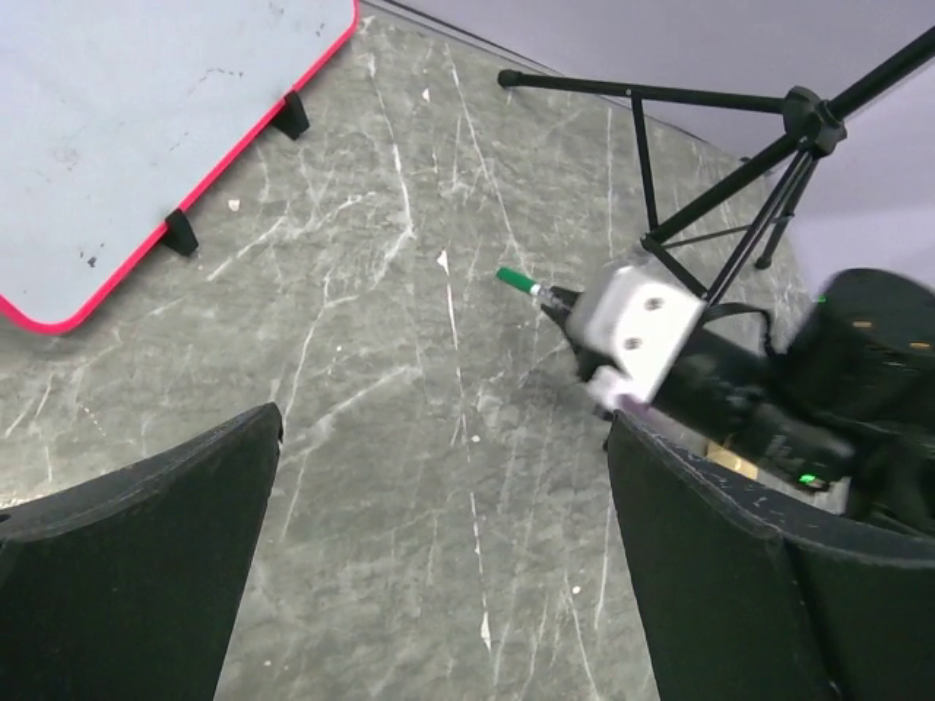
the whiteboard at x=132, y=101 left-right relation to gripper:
left
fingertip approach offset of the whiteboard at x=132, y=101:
9.9 in
